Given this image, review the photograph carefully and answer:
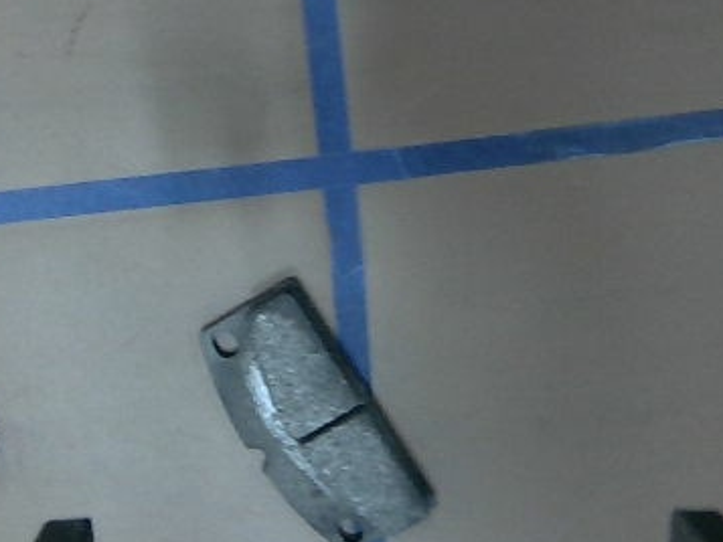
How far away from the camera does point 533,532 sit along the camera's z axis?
0.328m

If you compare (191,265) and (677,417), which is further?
(677,417)

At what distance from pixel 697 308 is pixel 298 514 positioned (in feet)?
0.474

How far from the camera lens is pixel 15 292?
0.291 meters

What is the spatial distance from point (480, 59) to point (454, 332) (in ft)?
0.285

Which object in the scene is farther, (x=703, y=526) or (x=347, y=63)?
(x=347, y=63)

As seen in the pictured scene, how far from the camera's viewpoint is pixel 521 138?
28.9cm

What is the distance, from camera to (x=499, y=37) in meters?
0.280

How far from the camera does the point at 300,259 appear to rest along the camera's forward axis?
294mm

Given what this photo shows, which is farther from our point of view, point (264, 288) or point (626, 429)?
point (626, 429)

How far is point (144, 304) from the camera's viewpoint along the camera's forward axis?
295mm

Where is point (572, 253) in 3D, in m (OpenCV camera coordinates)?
(0.066, -0.006, 0.300)

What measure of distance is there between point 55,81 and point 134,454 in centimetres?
12.3

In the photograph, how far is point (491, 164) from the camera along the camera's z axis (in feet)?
0.953

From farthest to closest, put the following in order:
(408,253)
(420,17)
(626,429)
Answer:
(626,429) > (408,253) > (420,17)

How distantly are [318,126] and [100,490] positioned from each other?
14.1 centimetres

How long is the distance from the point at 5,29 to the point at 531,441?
0.211 m

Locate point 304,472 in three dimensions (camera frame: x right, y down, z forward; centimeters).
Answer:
(-1.8, 6.4, 30.6)

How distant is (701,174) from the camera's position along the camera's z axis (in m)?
0.296

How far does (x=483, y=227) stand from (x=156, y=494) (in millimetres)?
138

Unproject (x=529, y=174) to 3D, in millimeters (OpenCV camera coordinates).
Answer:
(52, -30, 292)

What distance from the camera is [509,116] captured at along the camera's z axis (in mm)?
287

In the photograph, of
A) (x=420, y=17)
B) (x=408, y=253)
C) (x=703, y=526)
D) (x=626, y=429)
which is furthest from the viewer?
(x=626, y=429)
